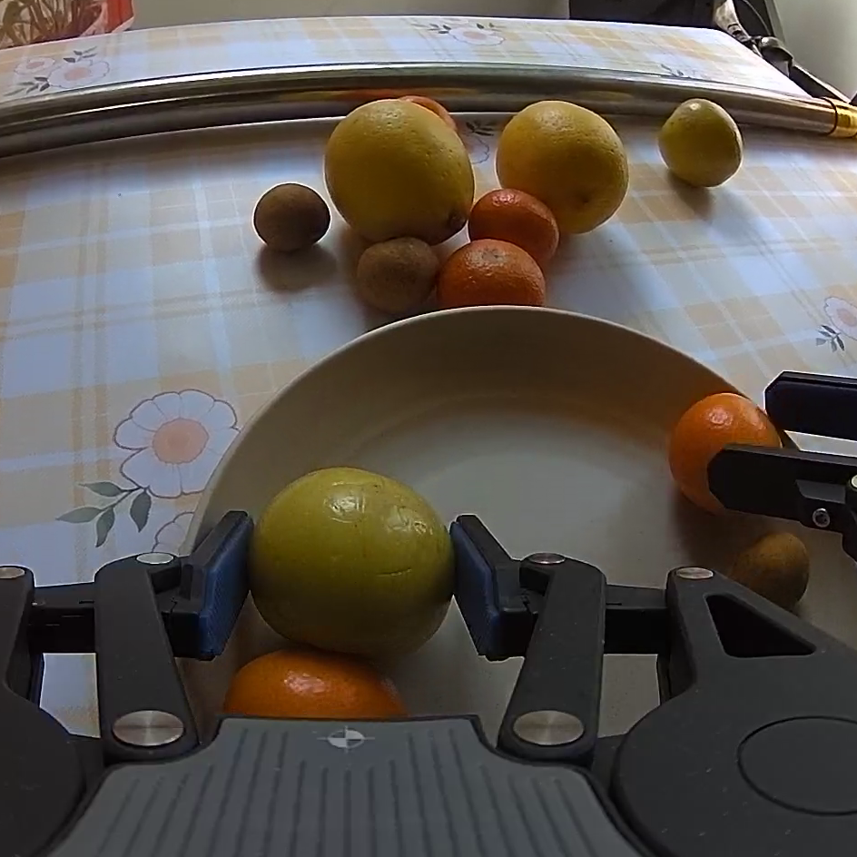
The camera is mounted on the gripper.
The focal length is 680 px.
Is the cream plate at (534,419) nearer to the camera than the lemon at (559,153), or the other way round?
The cream plate

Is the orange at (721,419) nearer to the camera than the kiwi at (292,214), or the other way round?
The orange

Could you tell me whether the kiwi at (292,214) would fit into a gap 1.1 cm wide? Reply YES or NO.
NO

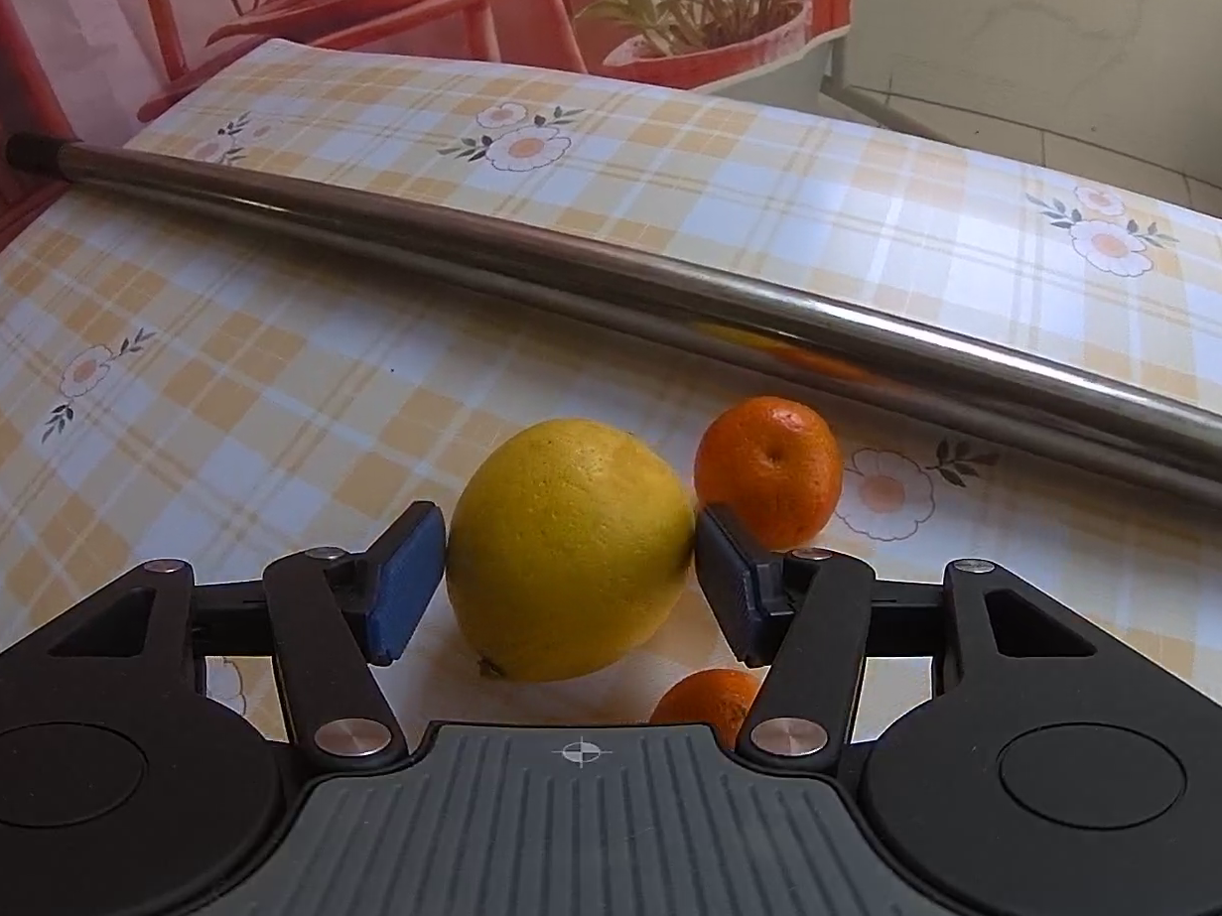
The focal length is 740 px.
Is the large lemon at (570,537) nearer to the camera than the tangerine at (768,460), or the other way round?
The large lemon

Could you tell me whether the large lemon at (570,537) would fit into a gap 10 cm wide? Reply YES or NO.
YES

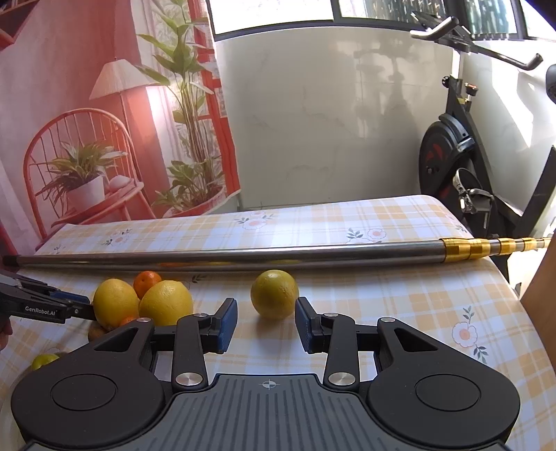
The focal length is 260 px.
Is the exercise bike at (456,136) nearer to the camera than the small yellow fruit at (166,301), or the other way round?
The small yellow fruit

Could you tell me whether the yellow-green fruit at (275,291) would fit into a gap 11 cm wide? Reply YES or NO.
YES

